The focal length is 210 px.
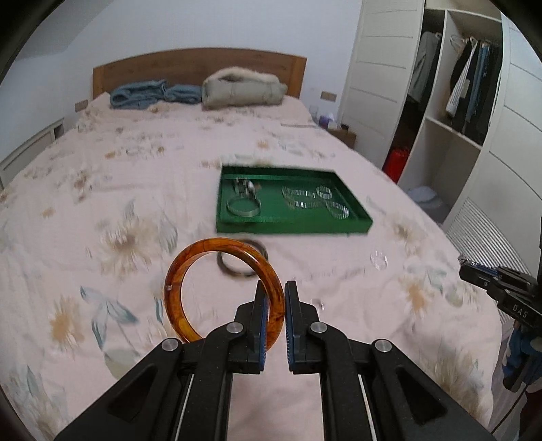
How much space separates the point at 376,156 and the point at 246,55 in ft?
4.36

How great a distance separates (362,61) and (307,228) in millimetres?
1919

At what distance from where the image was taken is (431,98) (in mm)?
912

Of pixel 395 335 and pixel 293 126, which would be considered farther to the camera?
pixel 293 126

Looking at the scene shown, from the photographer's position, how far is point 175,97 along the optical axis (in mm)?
1121

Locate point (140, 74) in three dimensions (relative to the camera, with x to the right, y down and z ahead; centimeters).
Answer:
(-105.4, -118.6, 114.0)

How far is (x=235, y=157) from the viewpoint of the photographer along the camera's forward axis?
1.963ft

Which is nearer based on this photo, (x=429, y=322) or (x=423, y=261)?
(x=429, y=322)

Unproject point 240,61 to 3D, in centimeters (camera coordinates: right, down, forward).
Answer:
(-25.0, -127.5, 132.5)

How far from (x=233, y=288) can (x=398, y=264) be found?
0.30 m

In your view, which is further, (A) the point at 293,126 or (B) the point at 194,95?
(B) the point at 194,95

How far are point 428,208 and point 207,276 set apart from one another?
1.56m

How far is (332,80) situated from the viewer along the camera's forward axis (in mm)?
1616

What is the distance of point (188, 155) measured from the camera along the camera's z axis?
0.58m

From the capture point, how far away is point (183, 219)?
35.7 centimetres

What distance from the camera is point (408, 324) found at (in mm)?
244

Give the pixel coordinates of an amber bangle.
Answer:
[203,272]

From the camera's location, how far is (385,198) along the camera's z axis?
0.53 meters
